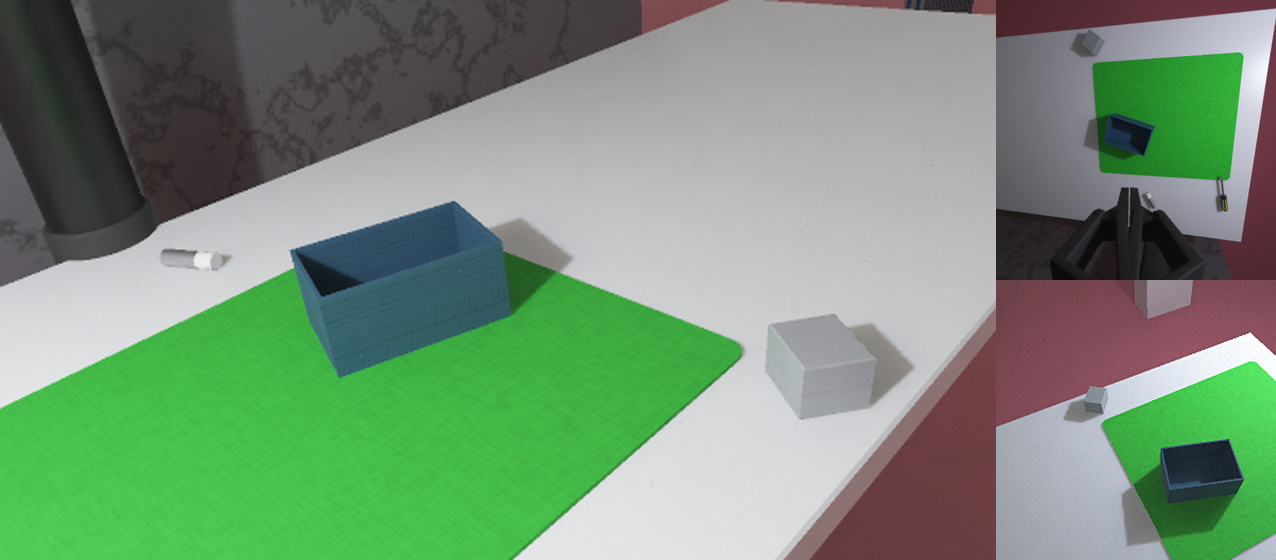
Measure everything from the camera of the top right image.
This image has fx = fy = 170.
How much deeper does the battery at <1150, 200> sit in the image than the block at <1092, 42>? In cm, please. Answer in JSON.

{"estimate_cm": 9}

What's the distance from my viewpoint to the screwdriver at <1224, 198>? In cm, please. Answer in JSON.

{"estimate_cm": 47}

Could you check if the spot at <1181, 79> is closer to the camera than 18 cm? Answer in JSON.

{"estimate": false}

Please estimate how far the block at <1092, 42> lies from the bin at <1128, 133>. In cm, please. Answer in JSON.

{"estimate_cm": 25}

